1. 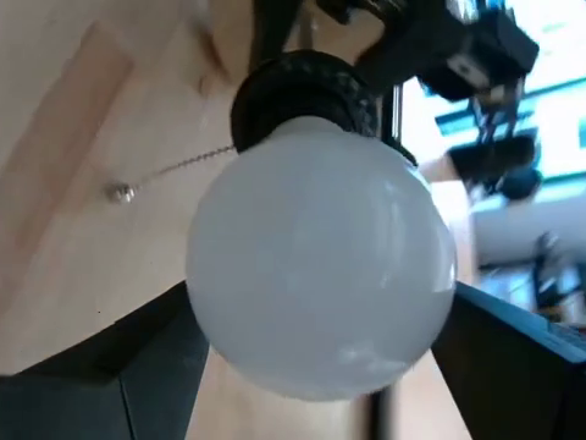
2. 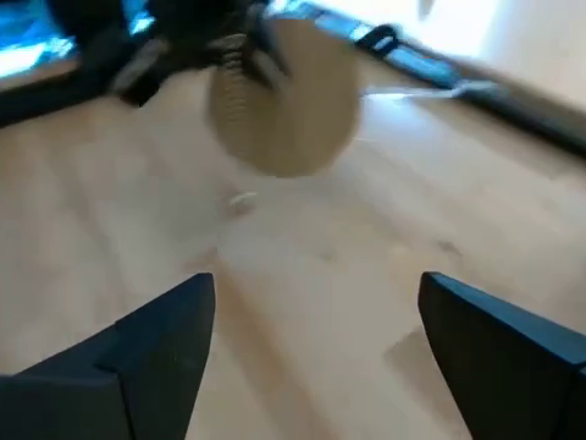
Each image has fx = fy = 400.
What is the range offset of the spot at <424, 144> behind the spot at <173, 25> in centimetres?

21.4 cm.

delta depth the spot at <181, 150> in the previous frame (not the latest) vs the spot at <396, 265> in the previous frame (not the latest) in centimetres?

19.7 cm.

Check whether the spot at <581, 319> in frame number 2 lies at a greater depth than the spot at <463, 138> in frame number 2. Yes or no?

No.

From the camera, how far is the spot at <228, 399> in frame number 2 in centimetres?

26.3 cm.

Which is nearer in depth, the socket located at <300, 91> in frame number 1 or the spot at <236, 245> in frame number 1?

The spot at <236, 245> in frame number 1.

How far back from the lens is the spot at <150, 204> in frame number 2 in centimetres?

40.8 cm.

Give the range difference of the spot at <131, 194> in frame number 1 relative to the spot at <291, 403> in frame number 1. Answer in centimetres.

-10.3 cm.

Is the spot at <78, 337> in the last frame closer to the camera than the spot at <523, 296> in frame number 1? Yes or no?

Yes.

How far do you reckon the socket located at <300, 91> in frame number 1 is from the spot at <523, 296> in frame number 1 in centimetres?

338.5 cm.

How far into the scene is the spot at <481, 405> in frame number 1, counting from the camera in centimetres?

8.0 cm.

